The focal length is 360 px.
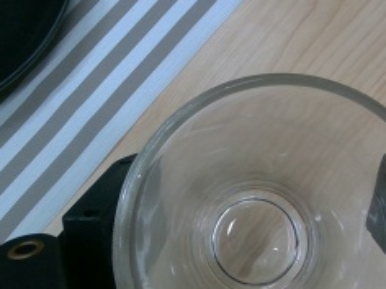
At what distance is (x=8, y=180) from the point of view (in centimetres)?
24.0

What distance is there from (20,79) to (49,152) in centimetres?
5.8

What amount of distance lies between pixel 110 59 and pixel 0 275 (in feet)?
0.680

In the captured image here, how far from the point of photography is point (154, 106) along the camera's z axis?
0.242 m

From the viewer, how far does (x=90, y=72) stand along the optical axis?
0.254 metres

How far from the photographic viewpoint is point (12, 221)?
0.232 metres

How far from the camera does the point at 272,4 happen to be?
0.252m

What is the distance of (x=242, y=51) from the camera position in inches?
9.64

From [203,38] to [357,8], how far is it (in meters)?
0.110

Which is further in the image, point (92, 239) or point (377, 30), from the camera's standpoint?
point (377, 30)

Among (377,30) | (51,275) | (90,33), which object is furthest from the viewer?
(90,33)

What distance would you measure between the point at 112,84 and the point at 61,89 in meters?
0.034

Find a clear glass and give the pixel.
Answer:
(285,221)

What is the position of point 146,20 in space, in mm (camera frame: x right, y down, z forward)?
(-32, -87, 260)

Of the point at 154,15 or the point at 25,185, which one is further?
the point at 154,15

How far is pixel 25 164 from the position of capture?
0.242 m

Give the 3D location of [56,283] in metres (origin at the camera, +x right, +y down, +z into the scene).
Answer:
(-0.023, 0.024, 0.062)

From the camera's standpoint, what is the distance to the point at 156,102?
242mm
